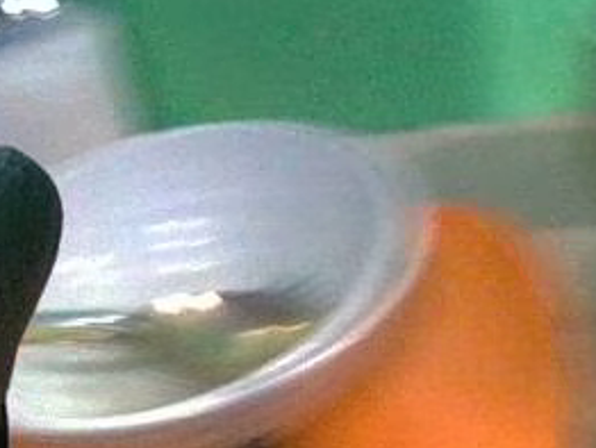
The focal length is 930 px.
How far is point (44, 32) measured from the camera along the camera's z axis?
1.315 ft

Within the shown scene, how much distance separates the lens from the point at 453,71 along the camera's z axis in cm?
46.0

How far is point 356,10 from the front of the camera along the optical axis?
451 mm

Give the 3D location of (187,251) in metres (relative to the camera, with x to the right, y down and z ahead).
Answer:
(-0.042, 0.010, 0.353)

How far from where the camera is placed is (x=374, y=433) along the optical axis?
30.1 cm

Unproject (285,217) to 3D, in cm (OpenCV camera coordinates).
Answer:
(-0.5, -0.2, 34.4)

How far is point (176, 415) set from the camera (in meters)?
0.237

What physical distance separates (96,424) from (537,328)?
5.94 inches

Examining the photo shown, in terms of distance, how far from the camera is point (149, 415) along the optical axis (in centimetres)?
23.9

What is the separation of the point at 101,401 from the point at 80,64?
0.580 ft

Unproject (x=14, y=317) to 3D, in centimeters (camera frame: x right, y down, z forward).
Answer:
(-2.7, 0.9, 8.9)

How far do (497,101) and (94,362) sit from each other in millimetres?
257

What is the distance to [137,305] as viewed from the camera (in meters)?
0.333

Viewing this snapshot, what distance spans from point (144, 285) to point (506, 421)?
13.6 centimetres

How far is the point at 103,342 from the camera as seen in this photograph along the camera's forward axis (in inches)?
11.62

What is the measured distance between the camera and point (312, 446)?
301 mm

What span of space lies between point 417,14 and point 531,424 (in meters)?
0.229
